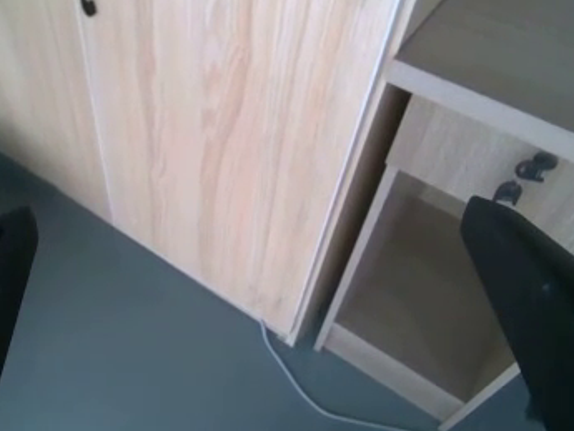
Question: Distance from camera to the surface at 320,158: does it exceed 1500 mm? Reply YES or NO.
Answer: NO

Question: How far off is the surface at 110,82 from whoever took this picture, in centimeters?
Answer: It's about 80.9 cm away.

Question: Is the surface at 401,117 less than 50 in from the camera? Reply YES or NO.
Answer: YES

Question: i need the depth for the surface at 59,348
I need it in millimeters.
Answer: Looks like 1027 mm.

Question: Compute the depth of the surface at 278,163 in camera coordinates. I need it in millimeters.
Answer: 750 mm from the camera.

